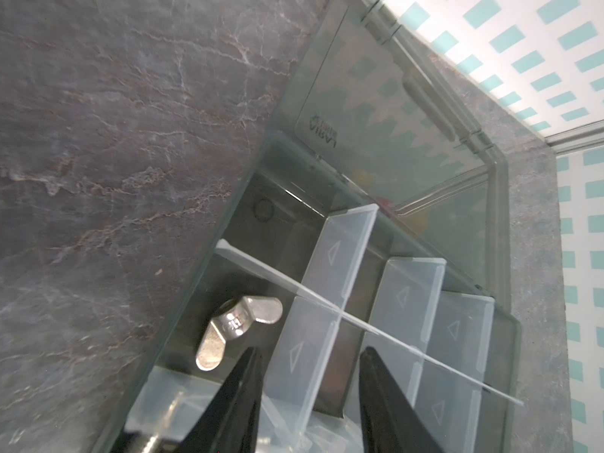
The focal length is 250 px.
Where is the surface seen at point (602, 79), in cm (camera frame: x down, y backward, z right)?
(-20.2, -35.2, 44.2)

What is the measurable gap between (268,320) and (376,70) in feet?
0.77

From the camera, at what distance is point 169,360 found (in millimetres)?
147

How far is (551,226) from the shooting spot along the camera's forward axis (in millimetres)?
425

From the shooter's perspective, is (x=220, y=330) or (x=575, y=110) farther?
(x=575, y=110)

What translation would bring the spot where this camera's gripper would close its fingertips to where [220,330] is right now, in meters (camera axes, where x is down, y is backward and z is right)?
(0.008, -0.053, -0.049)

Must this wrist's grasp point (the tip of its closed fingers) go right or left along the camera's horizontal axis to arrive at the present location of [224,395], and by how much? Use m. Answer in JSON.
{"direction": "left", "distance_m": 0.024}

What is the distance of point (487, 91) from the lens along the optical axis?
40.1 centimetres

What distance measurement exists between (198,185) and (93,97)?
68 mm

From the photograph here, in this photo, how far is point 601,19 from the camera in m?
0.28

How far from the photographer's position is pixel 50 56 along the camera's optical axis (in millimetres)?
133

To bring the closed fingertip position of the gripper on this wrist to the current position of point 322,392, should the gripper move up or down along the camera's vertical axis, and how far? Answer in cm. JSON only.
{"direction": "down", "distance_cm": 6.5}

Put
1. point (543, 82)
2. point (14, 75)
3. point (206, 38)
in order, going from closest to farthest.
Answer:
point (14, 75), point (206, 38), point (543, 82)

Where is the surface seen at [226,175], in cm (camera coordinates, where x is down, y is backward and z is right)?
(-3.2, -17.1, -5.1)

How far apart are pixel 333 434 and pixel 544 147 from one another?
56.1cm

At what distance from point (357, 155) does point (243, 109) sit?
0.337 ft

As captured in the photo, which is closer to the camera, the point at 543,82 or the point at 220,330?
the point at 220,330

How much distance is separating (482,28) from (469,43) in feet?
0.08

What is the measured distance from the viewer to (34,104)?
12.9 cm

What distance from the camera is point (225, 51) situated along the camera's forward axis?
0.18 m

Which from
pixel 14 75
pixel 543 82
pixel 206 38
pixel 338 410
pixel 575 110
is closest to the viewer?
pixel 14 75

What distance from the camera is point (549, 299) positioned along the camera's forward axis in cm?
39.7

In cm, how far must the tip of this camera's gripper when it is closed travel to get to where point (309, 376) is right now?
4.2

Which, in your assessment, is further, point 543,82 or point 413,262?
point 543,82

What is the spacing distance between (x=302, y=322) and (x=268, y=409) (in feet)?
0.15

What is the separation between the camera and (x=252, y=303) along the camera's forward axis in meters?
0.15

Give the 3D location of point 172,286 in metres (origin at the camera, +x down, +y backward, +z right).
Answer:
(0.033, -0.152, -0.076)
